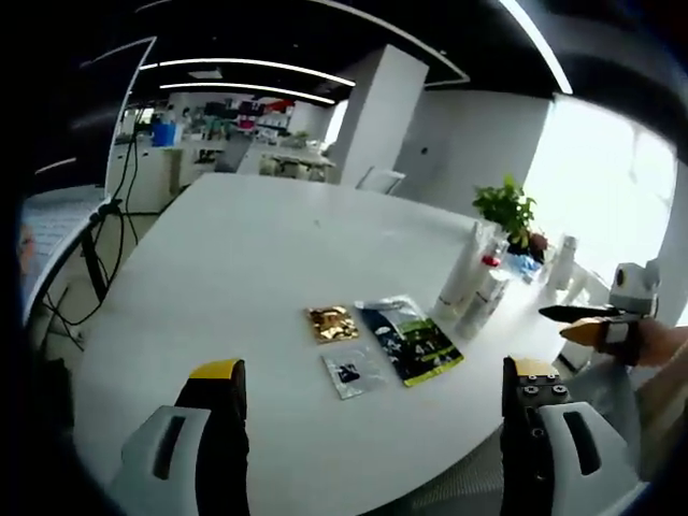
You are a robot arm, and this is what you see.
more remote of the spot at 415,142 and the spot at 252,402	the spot at 415,142
more remote of the spot at 190,354 and the spot at 213,330	the spot at 213,330
more remote of the spot at 498,331 and the spot at 269,167	the spot at 269,167
the spot at 266,203 depth value	24.9 inches
direct distance the spot at 252,402–the spot at 266,203	23.5 inches
